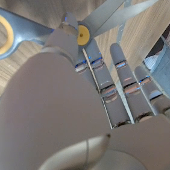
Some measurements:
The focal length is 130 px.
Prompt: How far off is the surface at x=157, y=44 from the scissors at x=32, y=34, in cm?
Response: 62.9 cm

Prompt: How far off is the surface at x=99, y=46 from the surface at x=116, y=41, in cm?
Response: 6.2 cm

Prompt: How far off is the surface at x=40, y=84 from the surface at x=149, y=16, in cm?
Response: 37.5 cm

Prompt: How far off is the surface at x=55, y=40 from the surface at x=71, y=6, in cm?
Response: 12.2 cm

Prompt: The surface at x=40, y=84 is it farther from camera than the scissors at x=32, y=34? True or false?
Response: false

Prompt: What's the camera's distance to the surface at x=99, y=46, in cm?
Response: 31.4 cm

